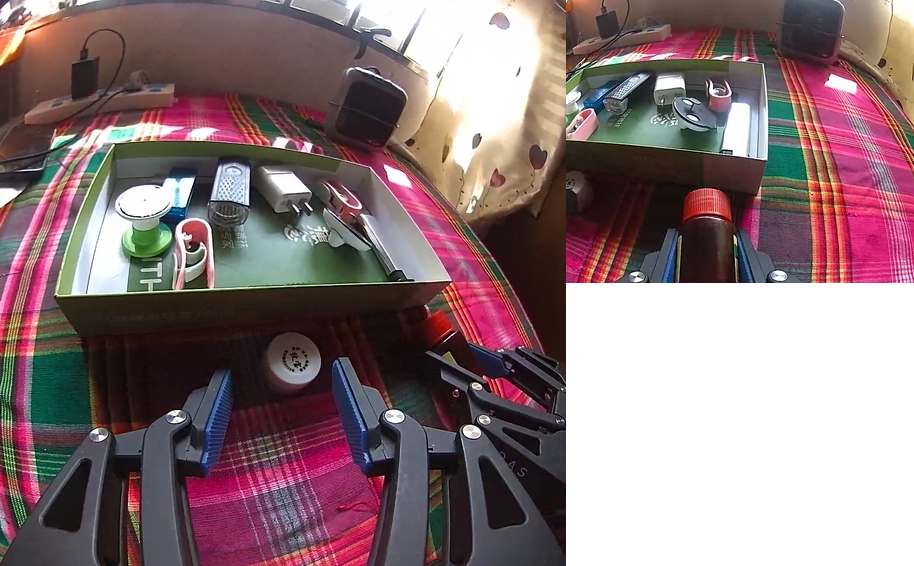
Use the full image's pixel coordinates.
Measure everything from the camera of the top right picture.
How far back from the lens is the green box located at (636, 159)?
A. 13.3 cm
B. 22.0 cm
A
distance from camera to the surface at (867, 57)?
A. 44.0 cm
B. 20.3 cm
A
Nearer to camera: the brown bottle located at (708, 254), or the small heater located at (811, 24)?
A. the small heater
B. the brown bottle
B
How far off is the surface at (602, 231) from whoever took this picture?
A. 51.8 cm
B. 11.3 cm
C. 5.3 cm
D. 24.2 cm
B
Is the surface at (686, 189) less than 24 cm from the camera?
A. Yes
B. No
A
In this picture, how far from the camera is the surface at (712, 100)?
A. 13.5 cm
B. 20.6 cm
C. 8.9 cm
B
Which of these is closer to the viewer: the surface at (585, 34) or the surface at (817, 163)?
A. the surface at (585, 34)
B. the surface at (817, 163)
B
